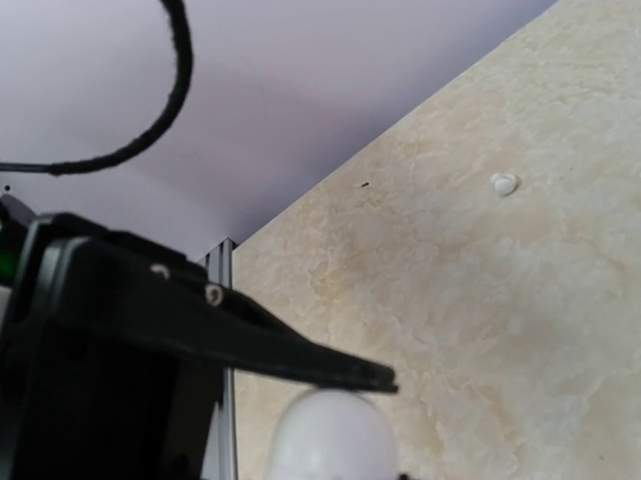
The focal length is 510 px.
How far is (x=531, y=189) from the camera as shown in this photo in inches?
17.10

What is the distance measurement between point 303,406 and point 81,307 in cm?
5.8

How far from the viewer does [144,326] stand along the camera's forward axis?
10.8cm

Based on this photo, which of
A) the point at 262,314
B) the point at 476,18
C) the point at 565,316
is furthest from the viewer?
the point at 476,18

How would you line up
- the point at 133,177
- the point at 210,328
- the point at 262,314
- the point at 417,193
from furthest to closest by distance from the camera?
the point at 133,177 → the point at 417,193 → the point at 262,314 → the point at 210,328

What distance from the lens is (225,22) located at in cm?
63.2

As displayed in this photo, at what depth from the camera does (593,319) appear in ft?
1.036

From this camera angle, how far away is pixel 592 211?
373mm

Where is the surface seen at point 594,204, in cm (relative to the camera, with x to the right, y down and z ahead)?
(22.2, -2.9, 37.6)

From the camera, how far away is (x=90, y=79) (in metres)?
0.636

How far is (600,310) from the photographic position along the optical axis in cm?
31.6

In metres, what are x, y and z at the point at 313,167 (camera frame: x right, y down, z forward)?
(-0.002, -0.109, 0.760)

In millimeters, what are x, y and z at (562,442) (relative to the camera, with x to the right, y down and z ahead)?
(148, 122, 277)

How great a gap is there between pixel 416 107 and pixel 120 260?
0.620m

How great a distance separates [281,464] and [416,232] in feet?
1.423

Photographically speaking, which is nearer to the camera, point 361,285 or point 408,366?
point 408,366

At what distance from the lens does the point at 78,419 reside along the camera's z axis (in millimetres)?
120

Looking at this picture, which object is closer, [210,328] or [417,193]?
[210,328]

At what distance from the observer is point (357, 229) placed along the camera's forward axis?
57.6 cm

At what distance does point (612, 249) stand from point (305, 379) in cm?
32.5

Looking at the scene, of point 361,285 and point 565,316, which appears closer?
point 565,316

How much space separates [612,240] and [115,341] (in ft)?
1.135

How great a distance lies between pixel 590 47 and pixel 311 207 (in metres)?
0.395
